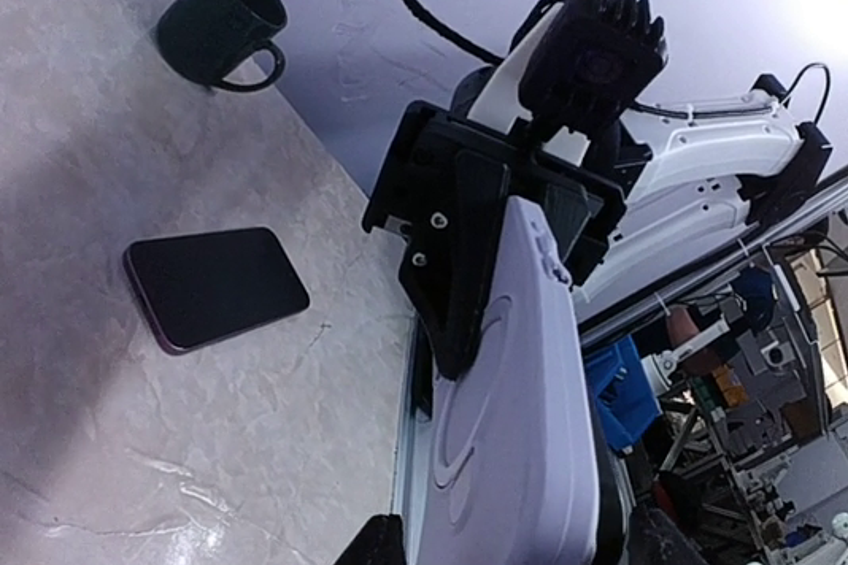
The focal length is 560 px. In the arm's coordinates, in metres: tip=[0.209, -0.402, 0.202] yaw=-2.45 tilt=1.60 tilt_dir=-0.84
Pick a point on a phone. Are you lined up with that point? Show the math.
Phone: at (210, 286)
Where the gripper would land if lowered straight down: (509, 540)
Gap right in the image ≈ -0.062 m
Gap up in the image ≈ 0.217 m
Image right, in the arm's axes = (cos(yaw), sin(yaw)) = (cos(-2.45), sin(-2.45)) = (-0.770, -0.638)
Image up, in the arm's axes = (-sin(yaw), cos(yaw)) = (0.638, -0.770)
Move = gap right × image right + gap up × image up = -0.062 × (-0.770, -0.638) + 0.217 × (0.638, -0.770) = (0.186, -0.128) m
Target = tip + move = (0.209, -0.402) + (0.186, -0.128) = (0.395, -0.530) m
Distance to move = √(0.186² + (-0.128)²) = 0.226 m
Lined up (within 0.02 m)? 0.226 ≥ 0.02, so no
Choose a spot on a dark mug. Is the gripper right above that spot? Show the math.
Dark mug: at (227, 16)
Where the gripper would land if lowered straight down: (509, 540)
Gap right in the image ≈ -0.217 m
Gap up in the image ≈ 0.354 m
Image right, in the arm's axes = (cos(yaw), sin(yaw)) = (cos(-2.45), sin(-2.45)) = (-0.770, -0.638)
Image up, in the arm's axes = (-sin(yaw), cos(yaw)) = (0.638, -0.770)
Move = gap right × image right + gap up × image up = -0.217 × (-0.770, -0.638) + 0.354 × (0.638, -0.770) = (0.393, -0.134) m
Target = tip + move = (0.209, -0.402) + (0.393, -0.134) = (0.602, -0.536) m
Distance to move = √(0.393² + (-0.134)²) = 0.415 m
Lined up (within 0.02 m)? 0.415 ≥ 0.02, so no
